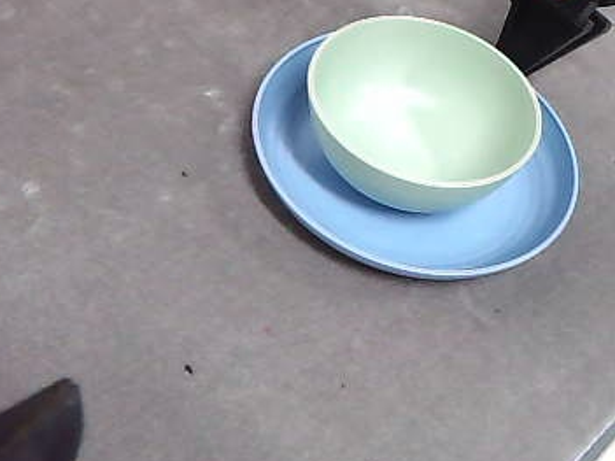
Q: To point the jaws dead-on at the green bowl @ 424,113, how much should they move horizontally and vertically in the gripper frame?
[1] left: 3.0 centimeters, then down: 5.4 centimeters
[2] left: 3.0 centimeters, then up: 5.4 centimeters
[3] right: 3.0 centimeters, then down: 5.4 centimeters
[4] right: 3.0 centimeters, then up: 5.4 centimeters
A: 3
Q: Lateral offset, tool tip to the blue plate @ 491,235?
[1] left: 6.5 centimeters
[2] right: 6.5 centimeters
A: 2
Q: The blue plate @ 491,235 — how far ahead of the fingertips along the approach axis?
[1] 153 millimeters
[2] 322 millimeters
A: 2
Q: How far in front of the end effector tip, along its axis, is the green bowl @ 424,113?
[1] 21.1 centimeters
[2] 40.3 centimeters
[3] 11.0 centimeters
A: 2
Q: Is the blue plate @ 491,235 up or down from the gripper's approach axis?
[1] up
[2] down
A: 2
